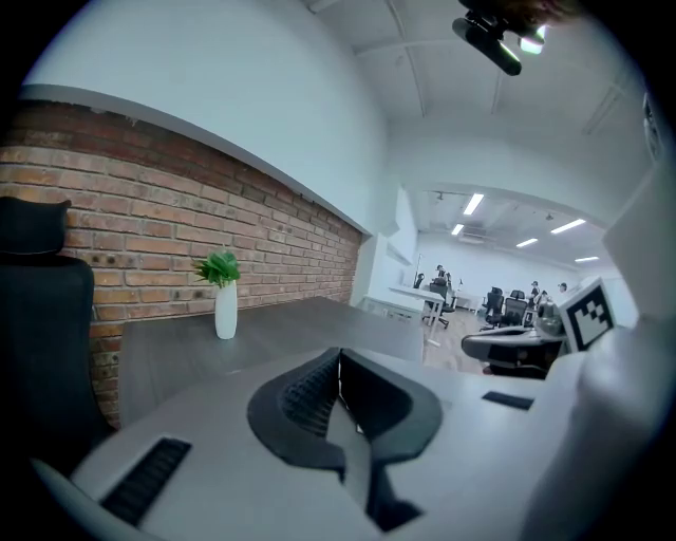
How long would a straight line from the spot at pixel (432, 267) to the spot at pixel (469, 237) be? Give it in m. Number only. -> 1.86
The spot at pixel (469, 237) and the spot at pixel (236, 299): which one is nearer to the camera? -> spot at pixel (236, 299)
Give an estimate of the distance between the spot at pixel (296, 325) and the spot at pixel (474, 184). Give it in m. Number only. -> 2.13
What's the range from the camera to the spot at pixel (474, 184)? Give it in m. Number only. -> 1.28
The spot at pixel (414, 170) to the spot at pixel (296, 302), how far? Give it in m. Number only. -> 1.90
